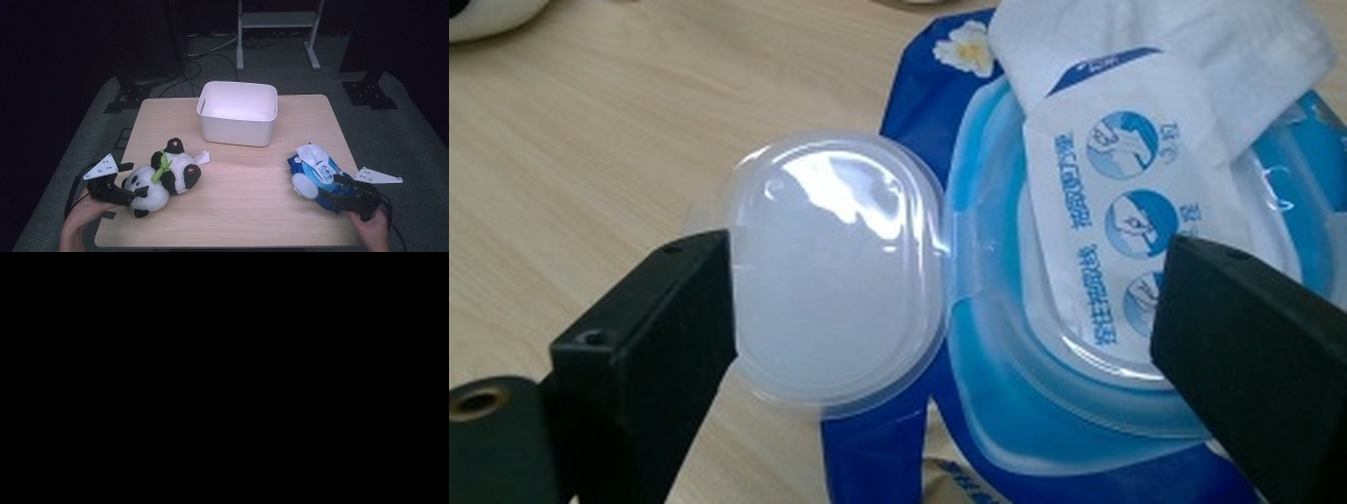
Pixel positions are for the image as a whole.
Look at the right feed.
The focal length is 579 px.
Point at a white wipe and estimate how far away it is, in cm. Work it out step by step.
Location: (1177, 28)
Endpoints: (1002, 2), (1318, 81)
Size in the image = √((1318 − 1002)² + (81 − 2)²) = 326 px
Actual size ≈ 8.9 cm
Distance from the camera = focal length × actual size / size in the image = 579 × 8.9 / 326 = 15.8 cm
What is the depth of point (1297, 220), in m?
0.123
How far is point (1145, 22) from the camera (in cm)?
15.4
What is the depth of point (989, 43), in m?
0.179
